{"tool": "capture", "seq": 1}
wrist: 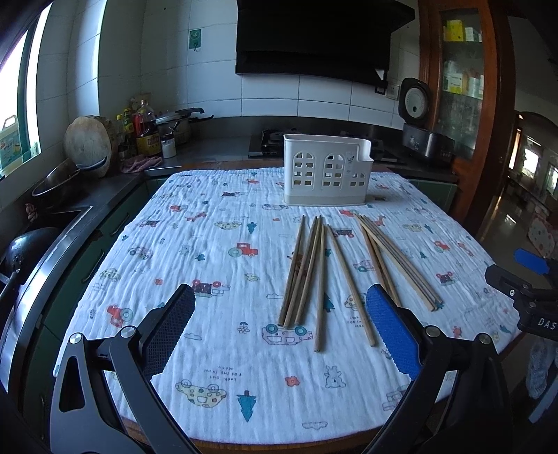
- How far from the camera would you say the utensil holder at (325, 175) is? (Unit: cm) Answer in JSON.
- {"answer_cm": 42.6}
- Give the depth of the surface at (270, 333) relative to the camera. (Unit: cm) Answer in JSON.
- {"answer_cm": 21.7}
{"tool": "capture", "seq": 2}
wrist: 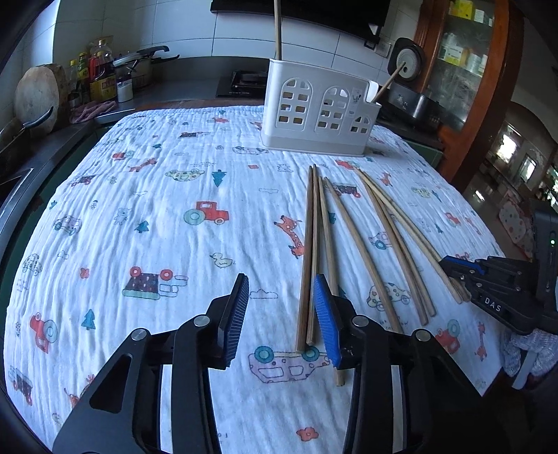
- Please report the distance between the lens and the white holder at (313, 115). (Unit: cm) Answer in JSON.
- {"answer_cm": 29.3}
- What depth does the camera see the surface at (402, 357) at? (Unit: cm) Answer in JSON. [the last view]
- {"answer_cm": 5.7}
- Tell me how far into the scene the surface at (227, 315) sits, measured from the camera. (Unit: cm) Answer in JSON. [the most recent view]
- {"answer_cm": 7.9}
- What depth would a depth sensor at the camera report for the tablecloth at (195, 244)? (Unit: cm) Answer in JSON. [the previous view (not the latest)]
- {"answer_cm": 34.3}
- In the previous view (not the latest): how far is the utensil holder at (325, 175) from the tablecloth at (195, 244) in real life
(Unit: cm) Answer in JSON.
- {"answer_cm": 28.3}
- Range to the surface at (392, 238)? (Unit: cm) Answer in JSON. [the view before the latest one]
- {"answer_cm": 36.6}
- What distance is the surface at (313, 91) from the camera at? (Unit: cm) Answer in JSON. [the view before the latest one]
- {"answer_cm": 108.0}
